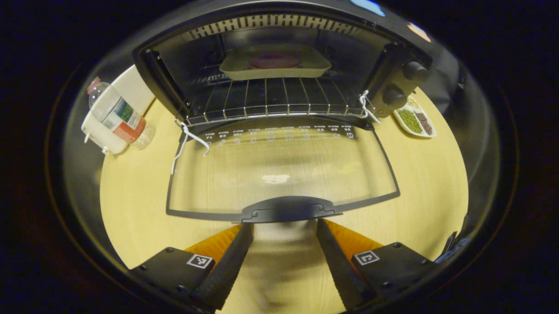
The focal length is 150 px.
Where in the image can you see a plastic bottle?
(117, 113)

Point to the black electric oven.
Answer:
[397, 52]

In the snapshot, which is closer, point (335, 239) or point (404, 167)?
point (335, 239)

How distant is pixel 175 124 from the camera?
227mm

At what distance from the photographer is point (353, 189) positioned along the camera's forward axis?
0.540 feet

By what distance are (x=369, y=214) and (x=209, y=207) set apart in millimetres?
206

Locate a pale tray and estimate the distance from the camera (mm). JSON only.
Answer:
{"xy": [275, 65], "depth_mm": 177}

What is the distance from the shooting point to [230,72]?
0.468ft

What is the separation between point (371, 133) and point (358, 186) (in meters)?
0.108

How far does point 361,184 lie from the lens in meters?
0.167

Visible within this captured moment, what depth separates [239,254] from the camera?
90 mm

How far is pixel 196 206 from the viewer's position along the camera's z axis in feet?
0.508

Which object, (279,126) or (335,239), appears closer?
(335,239)

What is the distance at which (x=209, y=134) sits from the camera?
0.655 feet

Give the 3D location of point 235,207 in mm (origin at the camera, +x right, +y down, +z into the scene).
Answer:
(-52, 67, 157)

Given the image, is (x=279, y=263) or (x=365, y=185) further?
(x=365, y=185)

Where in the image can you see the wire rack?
[270,102]

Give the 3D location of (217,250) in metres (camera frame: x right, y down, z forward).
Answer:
(-0.046, 0.077, 0.077)

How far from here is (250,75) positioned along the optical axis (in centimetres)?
15.1

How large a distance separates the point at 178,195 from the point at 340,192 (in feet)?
0.713

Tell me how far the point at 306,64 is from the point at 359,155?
17.8 cm
